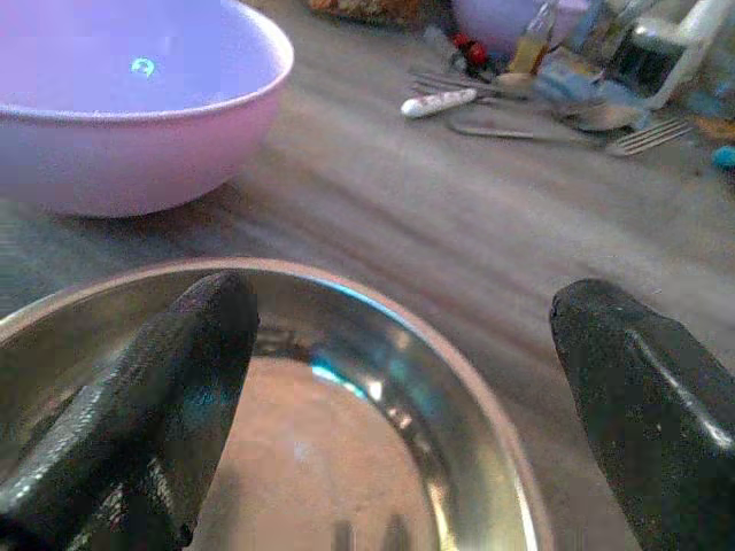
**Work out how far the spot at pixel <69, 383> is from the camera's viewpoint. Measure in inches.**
4.8

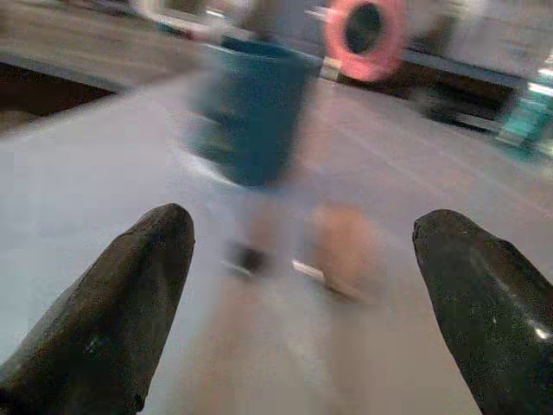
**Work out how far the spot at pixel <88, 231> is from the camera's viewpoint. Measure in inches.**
6.6

